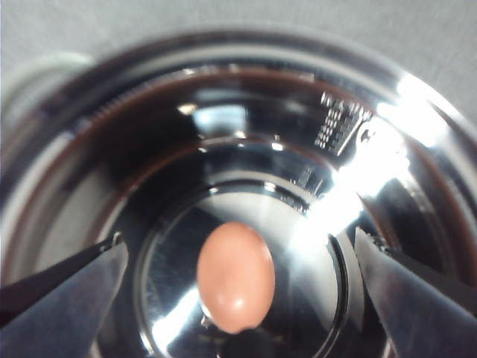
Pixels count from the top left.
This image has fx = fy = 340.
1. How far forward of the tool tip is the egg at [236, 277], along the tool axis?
About 0.9 in.
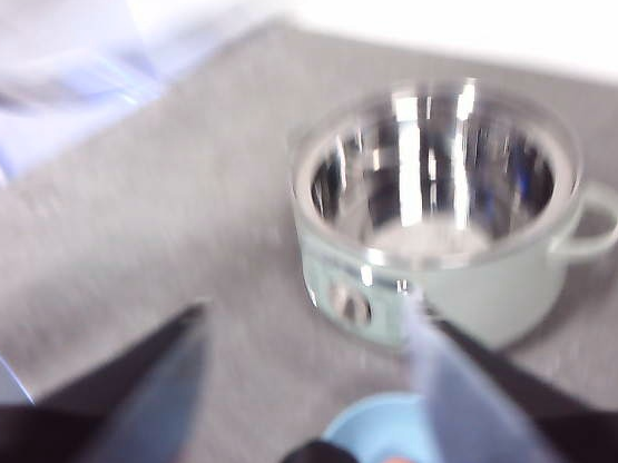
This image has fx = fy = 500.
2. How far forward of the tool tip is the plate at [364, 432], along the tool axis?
About 6.8 in.
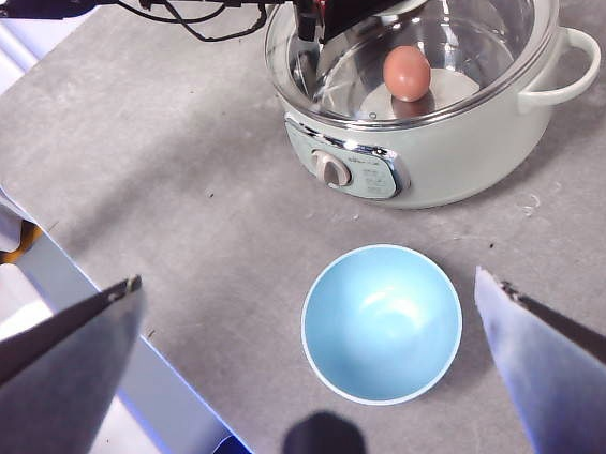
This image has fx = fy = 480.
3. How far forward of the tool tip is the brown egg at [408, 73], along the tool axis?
About 12.9 in.
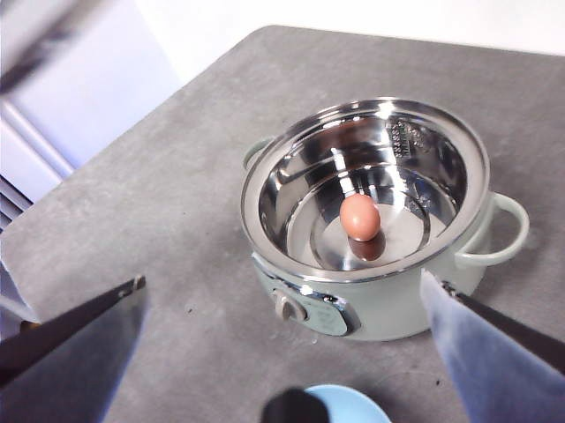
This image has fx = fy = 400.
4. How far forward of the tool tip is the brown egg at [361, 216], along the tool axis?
About 10.4 in.
